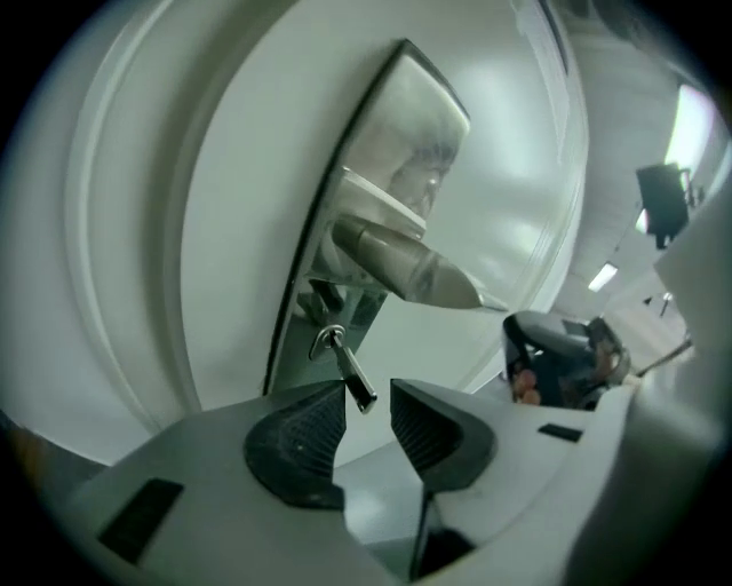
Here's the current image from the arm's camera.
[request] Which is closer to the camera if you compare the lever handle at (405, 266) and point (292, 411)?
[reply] point (292, 411)
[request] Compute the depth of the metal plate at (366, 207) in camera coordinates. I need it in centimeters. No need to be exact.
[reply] 12 centimeters
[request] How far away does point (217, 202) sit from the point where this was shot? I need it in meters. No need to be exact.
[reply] 0.07 meters
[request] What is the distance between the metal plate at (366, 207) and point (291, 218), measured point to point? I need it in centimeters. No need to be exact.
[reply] 5 centimeters
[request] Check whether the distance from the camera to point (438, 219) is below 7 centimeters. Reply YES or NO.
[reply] NO
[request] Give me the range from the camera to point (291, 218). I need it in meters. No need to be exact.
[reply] 0.09 meters
